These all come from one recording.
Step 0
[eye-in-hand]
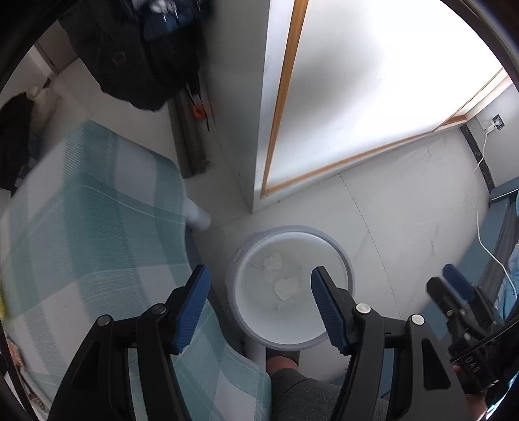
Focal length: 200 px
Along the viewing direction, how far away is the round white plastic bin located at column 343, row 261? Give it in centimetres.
Around 28.7 centimeters.
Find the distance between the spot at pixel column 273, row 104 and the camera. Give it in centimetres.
Somewhere near 14.8 centimeters.
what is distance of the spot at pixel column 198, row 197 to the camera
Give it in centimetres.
Maybe 51.6 centimeters.
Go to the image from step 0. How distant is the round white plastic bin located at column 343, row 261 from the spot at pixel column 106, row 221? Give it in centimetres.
30.4 centimeters
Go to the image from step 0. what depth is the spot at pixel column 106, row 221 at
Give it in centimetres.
About 12.0 centimeters from the camera.
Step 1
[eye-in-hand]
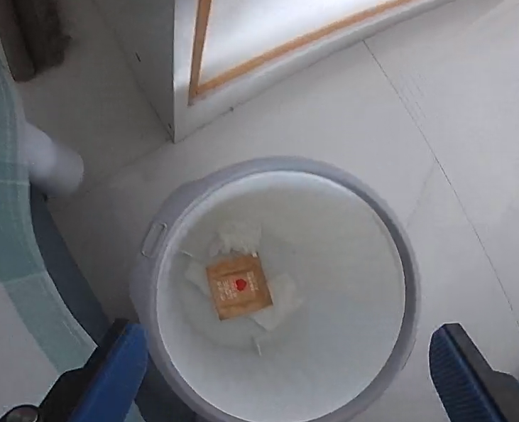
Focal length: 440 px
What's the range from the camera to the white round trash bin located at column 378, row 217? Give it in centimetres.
The camera is 31.0 centimeters from the white round trash bin located at column 378, row 217.
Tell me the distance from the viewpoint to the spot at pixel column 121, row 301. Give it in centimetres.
Its depth is about 48.5 centimeters.
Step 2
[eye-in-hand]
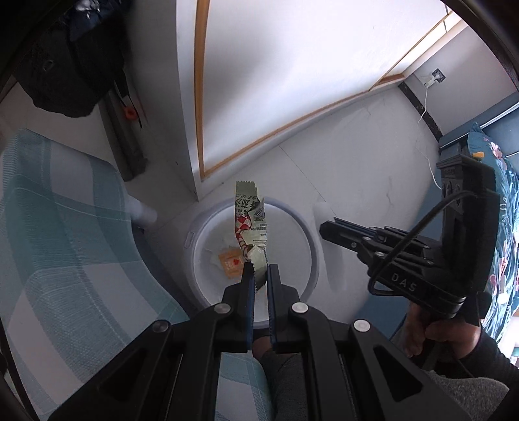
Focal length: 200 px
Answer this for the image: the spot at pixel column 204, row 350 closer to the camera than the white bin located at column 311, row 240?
yes
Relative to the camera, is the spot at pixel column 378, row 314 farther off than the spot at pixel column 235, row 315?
yes
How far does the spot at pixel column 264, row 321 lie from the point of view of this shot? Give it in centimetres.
The depth is 25.9 centimeters.
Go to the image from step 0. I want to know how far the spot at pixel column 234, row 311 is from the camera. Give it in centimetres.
It's about 26.2 centimeters away.
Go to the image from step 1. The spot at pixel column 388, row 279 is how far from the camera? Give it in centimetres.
Its depth is about 32.7 centimeters.
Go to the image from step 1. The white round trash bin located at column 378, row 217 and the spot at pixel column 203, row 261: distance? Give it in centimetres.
Straight line: 22.8 centimeters.
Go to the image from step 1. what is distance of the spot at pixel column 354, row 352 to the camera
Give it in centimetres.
Estimated at 34.4 centimeters.
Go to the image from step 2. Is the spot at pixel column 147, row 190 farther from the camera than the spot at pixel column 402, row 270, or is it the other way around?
It's the spot at pixel column 147, row 190.
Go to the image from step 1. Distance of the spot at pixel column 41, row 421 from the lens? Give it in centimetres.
6.8 centimeters.
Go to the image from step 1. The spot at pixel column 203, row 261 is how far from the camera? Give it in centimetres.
Somewhere near 47.7 centimeters.
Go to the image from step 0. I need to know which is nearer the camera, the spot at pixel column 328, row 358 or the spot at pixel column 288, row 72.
The spot at pixel column 288, row 72 is in front.
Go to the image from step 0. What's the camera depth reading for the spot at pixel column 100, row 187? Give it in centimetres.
12.0 centimeters.
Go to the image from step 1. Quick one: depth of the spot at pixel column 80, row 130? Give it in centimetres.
49.2 centimeters.
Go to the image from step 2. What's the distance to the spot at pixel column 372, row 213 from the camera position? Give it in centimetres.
Estimated at 62.8 centimeters.
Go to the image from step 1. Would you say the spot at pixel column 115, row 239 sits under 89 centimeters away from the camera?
yes
